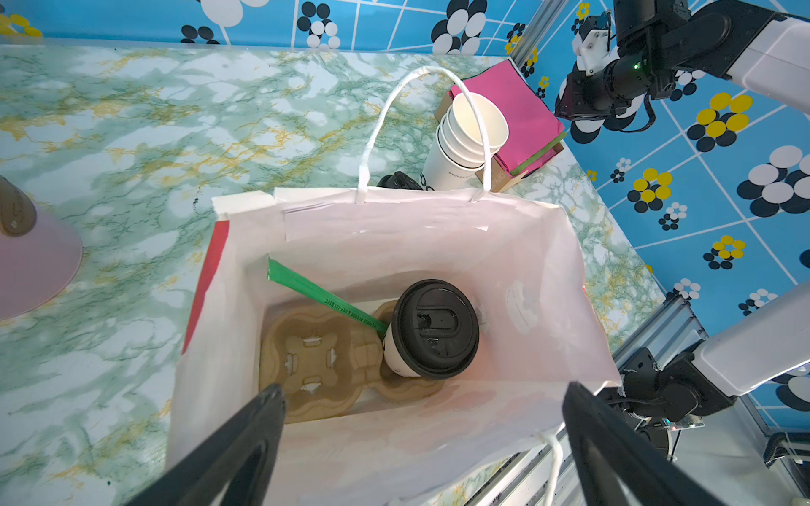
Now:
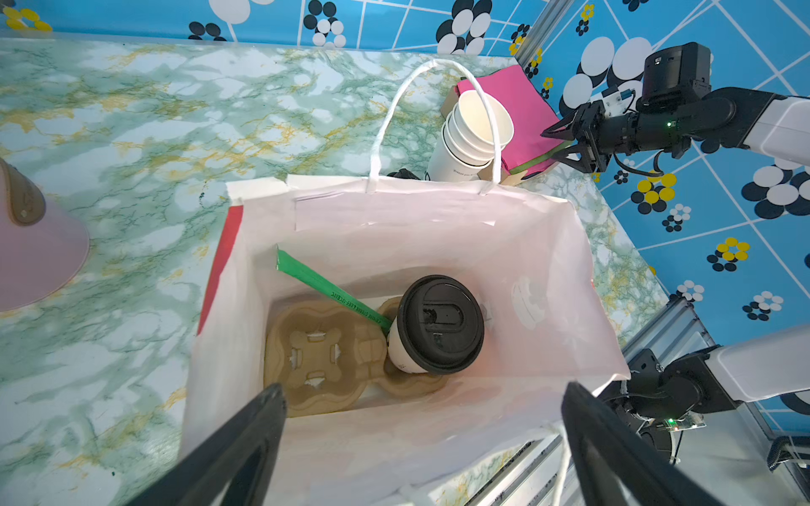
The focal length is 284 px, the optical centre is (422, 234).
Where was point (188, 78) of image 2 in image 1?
[181, 83]
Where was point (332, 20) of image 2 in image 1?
[326, 22]
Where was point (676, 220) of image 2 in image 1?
[672, 219]
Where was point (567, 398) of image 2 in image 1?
on the gripper
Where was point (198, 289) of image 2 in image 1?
[193, 296]
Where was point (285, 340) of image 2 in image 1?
[281, 346]
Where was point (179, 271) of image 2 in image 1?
[173, 278]
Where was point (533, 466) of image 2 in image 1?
[531, 467]
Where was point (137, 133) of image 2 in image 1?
[130, 139]
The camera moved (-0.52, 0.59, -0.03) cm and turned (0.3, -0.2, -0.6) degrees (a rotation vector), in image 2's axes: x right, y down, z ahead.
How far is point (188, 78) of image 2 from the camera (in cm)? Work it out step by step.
Match in image 1: (181, 83)
Lens distortion: small, but non-square pixels can throw off triangulation
Depth ≈ 41.3 cm
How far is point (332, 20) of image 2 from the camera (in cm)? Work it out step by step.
Match in image 1: (326, 22)
Lens distortion: small, but non-square pixels can throw off triangulation
Depth ≈ 53.8 cm
